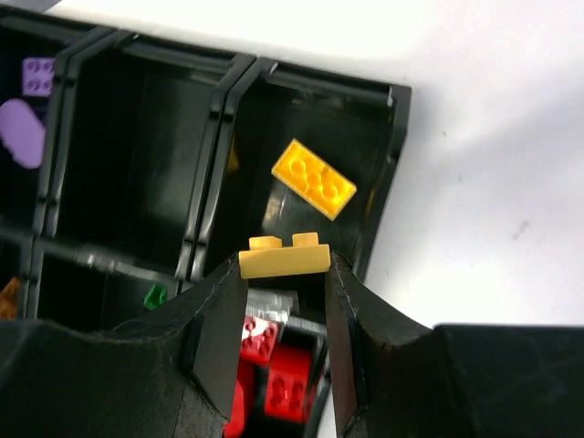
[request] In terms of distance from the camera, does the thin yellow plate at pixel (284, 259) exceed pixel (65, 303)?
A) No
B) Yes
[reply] A)
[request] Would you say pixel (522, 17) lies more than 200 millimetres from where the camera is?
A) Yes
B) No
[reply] A)
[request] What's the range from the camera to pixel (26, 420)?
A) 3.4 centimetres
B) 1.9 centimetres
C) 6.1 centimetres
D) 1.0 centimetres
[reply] A)
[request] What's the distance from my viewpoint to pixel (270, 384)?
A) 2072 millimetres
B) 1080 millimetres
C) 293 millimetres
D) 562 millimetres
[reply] C)
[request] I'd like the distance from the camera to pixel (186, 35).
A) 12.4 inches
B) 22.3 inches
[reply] A)
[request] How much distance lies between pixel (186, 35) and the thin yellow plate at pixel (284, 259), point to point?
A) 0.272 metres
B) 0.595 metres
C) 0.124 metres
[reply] A)
